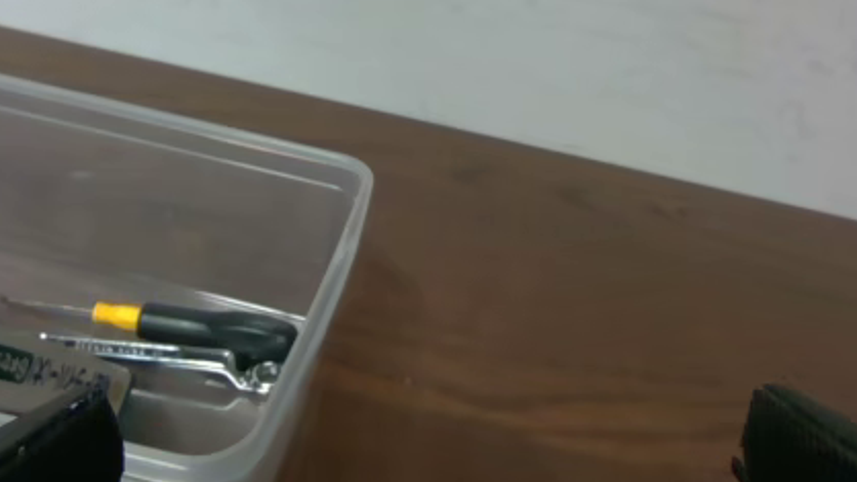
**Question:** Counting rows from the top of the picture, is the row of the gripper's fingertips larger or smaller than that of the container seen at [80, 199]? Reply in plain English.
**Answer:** The row number is larger for the gripper's fingertips.

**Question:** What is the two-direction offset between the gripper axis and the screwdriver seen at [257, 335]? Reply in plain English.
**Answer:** To line the gripper up with the screwdriver seen at [257, 335] in its own frame, it should move 0.080 m left and 0.124 m down.

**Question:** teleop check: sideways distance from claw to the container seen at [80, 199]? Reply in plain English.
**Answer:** Laterally, the container lies away from the gripper tips by 0.178 m left.

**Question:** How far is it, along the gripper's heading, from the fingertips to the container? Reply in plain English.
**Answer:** The forward offset of the container from the gripper's fingertips along the gripper's pointing direction is 0.242 m.

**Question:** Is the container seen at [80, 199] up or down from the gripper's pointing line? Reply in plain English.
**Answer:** To aim directly at the container seen at [80, 199], the end effector must shift, in its own frame, down.

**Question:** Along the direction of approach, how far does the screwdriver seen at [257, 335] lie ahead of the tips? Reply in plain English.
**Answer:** The forward offset of the screwdriver seen at [257, 335] from the gripper's fingertips along the gripper's pointing direction is 0.194 m.

